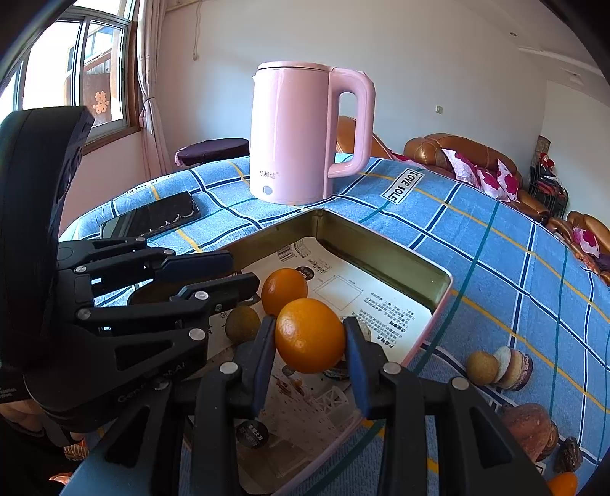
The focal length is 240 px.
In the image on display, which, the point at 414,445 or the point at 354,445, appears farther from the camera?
the point at 354,445

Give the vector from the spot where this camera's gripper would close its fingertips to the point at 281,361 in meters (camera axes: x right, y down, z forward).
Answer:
(-0.019, 0.031, 0.022)

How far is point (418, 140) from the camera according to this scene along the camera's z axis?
2.019 meters

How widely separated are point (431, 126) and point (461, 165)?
708 mm

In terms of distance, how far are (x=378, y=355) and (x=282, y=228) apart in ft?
0.503

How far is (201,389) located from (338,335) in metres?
0.065

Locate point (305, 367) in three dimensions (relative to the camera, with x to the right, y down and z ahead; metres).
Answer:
(-0.001, 0.049, 0.102)

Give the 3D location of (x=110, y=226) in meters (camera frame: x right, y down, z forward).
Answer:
(-0.291, -0.053, 0.250)

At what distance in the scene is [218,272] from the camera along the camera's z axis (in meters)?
0.160

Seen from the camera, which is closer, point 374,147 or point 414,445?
point 414,445

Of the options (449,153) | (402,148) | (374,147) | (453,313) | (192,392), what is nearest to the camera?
(192,392)

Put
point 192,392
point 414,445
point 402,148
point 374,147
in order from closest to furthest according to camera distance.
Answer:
point 414,445 → point 192,392 → point 374,147 → point 402,148

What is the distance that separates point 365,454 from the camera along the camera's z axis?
0.329 feet

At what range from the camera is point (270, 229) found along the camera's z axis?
0.201 m

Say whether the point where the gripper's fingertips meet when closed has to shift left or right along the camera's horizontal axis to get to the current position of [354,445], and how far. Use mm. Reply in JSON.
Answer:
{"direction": "right", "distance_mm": 27}

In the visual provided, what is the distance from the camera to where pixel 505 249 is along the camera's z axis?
0.792 ft

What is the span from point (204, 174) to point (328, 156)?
218mm

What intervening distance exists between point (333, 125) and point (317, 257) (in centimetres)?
20.1

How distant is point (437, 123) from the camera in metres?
2.004

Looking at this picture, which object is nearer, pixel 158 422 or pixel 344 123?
pixel 158 422

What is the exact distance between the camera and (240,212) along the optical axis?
12.31 inches

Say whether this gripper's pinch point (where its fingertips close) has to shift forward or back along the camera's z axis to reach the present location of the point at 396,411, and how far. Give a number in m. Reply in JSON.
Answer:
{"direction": "back", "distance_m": 0.076}

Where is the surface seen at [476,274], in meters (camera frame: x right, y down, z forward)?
(0.201, 0.015, 0.226)

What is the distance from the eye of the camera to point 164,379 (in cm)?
6.4

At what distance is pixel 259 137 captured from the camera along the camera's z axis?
306mm

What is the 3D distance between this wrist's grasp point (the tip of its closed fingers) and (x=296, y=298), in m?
0.042

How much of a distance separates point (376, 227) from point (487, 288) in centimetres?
16.3
